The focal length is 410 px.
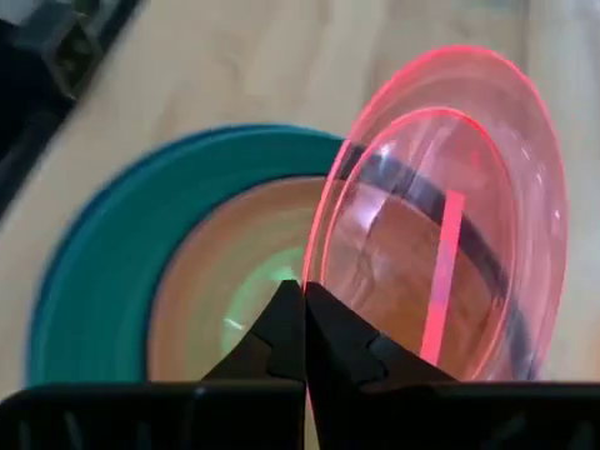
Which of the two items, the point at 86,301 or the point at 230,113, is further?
the point at 230,113

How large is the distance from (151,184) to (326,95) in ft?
0.538

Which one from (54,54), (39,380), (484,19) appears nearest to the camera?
(39,380)

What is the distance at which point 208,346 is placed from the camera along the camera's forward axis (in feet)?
0.643

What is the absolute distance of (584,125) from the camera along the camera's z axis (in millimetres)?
369

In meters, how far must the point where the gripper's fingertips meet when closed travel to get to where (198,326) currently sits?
0.108

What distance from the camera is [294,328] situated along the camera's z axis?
7.7cm

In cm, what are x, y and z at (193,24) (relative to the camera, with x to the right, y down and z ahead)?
(-8.7, -16.4, 32.5)

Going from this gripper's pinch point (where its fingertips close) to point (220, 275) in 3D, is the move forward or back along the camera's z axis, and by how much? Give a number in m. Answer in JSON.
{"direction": "forward", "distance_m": 0.102}

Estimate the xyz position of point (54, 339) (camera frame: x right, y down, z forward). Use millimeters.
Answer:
(-114, 53, 179)

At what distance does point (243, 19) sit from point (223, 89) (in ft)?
0.255

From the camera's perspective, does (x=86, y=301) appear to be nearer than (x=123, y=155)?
Yes

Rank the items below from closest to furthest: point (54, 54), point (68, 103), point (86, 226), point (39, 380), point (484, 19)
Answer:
point (39, 380) < point (86, 226) < point (54, 54) < point (68, 103) < point (484, 19)

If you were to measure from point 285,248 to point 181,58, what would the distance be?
18.2 centimetres

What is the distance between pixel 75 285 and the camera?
7.50 inches

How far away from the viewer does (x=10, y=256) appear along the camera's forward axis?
225 mm

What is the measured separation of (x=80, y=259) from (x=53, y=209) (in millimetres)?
69

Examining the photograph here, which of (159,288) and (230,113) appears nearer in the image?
(159,288)

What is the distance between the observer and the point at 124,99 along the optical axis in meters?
0.283

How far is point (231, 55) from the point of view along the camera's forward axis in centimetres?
32.0

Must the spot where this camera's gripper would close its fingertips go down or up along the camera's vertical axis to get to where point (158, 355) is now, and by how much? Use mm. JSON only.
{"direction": "down", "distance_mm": 41}

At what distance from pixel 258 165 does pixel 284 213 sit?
3.9cm

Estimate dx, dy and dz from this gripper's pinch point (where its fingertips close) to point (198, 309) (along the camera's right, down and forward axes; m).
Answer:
(-0.054, 0.023, 0.092)

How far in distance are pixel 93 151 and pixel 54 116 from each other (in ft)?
0.123

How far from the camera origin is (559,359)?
0.277 metres

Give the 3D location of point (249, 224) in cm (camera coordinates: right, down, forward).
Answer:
(-2.8, 0.0, 22.4)

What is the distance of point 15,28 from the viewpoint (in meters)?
0.232
